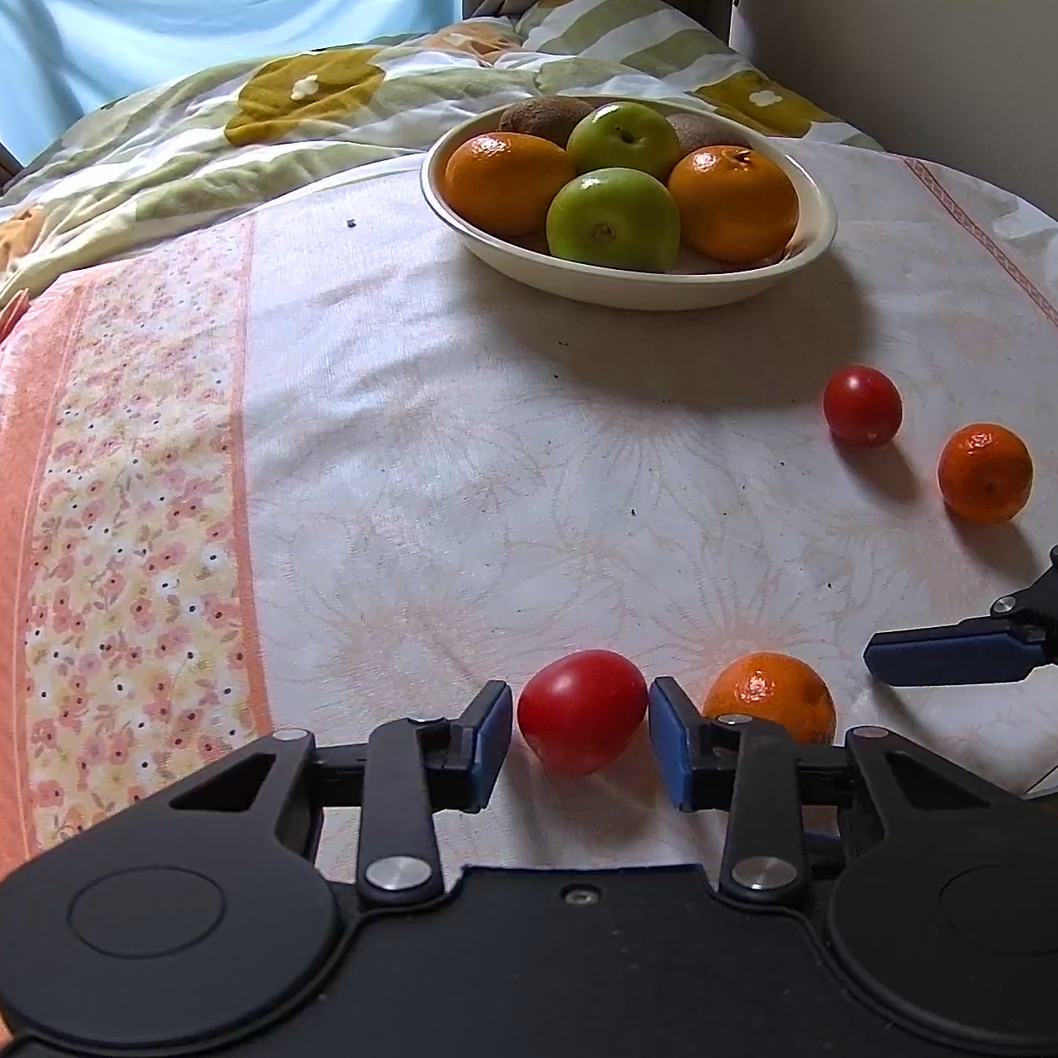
Where the green apple seen at (616,216) currently is, that's where the big orange seen at (778,688) should go; what's the move in the camera's left/right, up/down and forward/back directions? Give it in cm. Positive means left and up and forward.
[3.7, 16.2, 6.0]
Is the red tomato seen at (580,711) too wide for a parallel gripper with a 5.5 centimetres stroke? Answer yes or no.
No
Which way along the image's horizontal axis does the red tomato seen at (580,711) need to go to meet the big orange seen at (778,688)? Reply with left or right.
right
Ignoring horizontal offset, is the green apple down or up from the red tomato seen at (580,711) in the frame?
up
